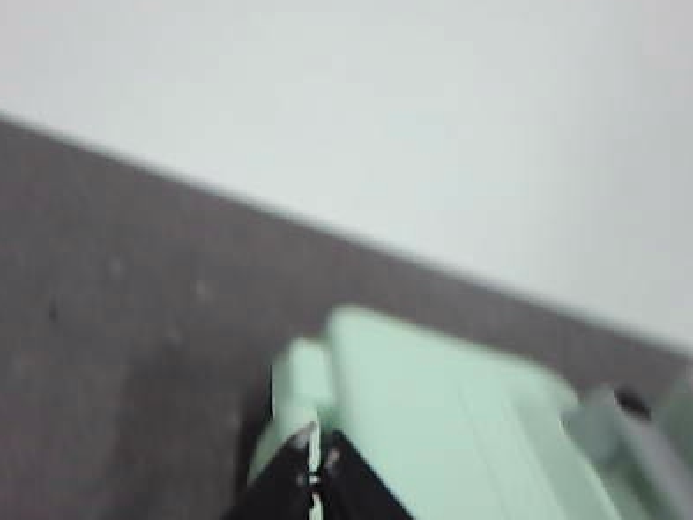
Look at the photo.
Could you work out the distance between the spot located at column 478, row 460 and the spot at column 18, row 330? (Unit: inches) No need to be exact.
11
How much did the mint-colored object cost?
I can't tell its price from the photo.
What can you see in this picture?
There is a pale green object with rounded corners, a grayish-green piece with a dark opening at the right, a dark speckled surface, a large whitish area, and the black gripper tip at the bottom.
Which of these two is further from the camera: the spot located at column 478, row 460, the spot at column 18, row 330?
spot at column 18, row 330
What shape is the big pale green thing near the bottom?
It looks roughly like a rectangular slab with rounded corners.
